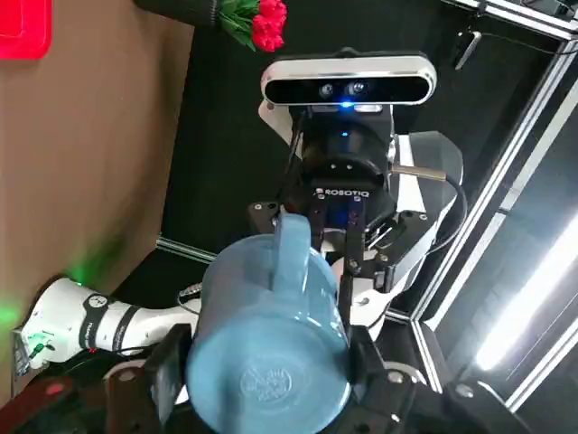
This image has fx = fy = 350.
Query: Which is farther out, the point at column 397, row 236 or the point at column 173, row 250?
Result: the point at column 173, row 250
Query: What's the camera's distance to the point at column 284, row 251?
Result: about 12.7 cm
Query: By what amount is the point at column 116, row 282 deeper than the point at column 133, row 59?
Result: about 31.6 cm
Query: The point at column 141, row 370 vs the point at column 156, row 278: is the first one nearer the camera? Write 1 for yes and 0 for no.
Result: 1
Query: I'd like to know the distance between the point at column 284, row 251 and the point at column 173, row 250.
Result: about 143.1 cm
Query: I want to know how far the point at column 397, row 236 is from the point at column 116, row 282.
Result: about 115.9 cm
